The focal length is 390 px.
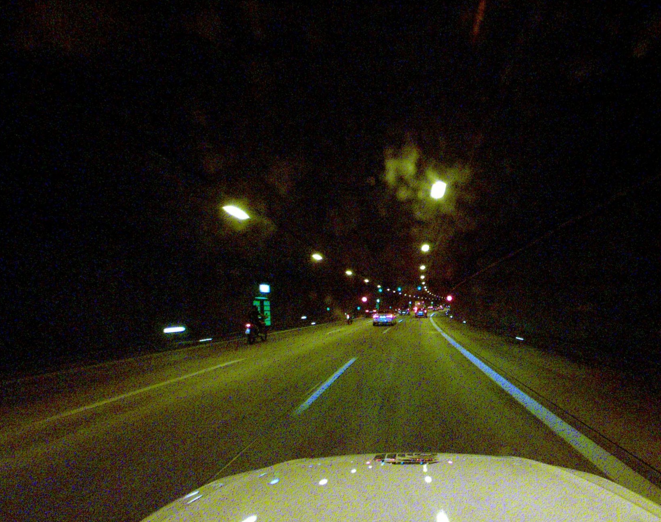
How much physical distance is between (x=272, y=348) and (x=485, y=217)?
33.2ft

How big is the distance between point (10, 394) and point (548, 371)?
1110cm

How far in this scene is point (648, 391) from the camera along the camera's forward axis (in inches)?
226

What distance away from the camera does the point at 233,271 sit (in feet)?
79.5

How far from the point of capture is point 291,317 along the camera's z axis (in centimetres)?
3450

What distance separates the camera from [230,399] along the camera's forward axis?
6.83 meters

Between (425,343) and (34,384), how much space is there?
12.3 m

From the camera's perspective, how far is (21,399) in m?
7.84

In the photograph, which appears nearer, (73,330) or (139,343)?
(73,330)

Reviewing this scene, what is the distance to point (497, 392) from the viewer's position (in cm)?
634

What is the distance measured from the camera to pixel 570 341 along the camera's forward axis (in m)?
12.2

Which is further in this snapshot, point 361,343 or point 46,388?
point 361,343

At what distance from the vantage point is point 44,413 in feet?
21.5

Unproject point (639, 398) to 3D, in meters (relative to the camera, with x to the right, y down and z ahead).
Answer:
(4.98, 2.16, 5.35)

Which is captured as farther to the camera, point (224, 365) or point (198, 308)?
point (198, 308)

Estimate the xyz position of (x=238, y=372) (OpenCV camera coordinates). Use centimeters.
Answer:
(-220, 272, 989)

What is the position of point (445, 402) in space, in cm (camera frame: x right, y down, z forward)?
(184, 222, 584)

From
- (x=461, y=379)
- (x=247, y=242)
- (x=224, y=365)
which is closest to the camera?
(x=461, y=379)

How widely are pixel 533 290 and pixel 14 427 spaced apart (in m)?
16.9

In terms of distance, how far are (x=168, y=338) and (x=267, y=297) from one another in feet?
38.7

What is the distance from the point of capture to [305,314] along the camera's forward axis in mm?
38578

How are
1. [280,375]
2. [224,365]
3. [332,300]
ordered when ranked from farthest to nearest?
[332,300], [224,365], [280,375]

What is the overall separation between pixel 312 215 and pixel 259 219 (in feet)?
6.54
